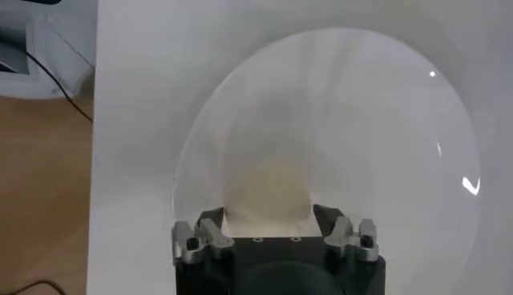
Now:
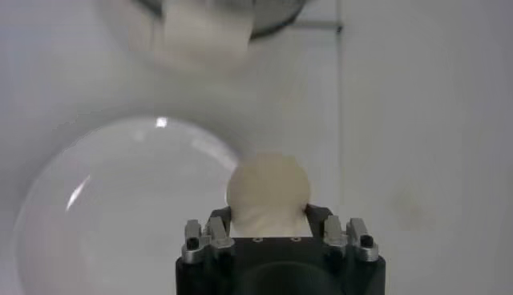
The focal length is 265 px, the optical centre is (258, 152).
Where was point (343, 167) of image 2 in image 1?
out of view
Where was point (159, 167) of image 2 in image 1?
[349, 123]
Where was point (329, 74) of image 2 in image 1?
out of view
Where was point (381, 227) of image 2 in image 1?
out of view
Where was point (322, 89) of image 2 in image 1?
out of view
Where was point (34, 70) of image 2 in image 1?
out of view
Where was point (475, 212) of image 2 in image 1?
out of view
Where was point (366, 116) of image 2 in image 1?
out of view
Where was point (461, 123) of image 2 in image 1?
out of view
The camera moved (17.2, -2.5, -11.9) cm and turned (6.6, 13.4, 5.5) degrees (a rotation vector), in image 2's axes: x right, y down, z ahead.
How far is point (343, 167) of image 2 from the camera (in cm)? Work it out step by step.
Same point in image 1: out of view, so can't triangulate
Estimated depth ≈ 56.2 cm
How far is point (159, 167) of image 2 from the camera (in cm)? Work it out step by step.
Same point in image 1: (349, 123)
Lens distortion: small
With the camera's turn undone = (349, 123) rotated by (-6.6, -13.4, -5.5) degrees = (282, 149)
Disparity in x = 282 − 159 = 123 px
Pixels from centre = 282 − 258 = 24 px
Depth = (focal length × move right − pixels from centre × move ahead) / disparity = (265 × 17.2 − 24 × (-11.9)) / 123 = (4558 − (-285.6)) / 123 = 4843.6 / 123 = 39.4 cm
